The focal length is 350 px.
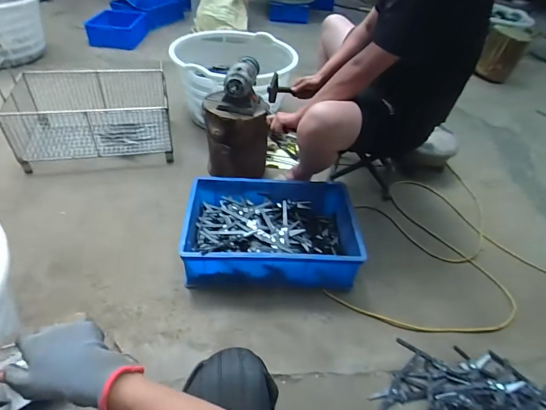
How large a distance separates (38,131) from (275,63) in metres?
1.053

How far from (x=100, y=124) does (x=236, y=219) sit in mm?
745

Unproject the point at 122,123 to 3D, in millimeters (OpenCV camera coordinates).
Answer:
(-608, -328, 1424)

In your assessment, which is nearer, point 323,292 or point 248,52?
point 323,292

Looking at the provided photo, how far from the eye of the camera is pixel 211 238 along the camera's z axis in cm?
107.8

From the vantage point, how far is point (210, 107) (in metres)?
1.236

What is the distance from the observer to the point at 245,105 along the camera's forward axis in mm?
1204

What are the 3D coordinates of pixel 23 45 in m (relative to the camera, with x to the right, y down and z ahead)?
(-1.496, -0.955, 2.110)

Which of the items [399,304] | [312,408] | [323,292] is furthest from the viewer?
[399,304]

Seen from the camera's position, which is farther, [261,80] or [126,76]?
[126,76]

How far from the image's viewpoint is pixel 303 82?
1270 millimetres

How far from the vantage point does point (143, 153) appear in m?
1.454

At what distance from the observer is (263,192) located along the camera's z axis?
3.924 feet

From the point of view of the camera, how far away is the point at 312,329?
946mm

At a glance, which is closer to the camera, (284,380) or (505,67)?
(284,380)

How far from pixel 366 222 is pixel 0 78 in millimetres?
1534

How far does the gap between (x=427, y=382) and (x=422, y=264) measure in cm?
37.6

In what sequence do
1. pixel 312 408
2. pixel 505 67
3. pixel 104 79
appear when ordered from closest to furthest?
pixel 312 408 → pixel 104 79 → pixel 505 67

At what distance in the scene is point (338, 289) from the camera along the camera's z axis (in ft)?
3.472

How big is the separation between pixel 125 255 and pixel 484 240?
125.4 centimetres

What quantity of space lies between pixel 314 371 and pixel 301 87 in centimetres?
93.2

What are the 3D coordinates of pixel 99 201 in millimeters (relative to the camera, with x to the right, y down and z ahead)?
(-627, -12, 1273)

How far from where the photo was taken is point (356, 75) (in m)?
0.997
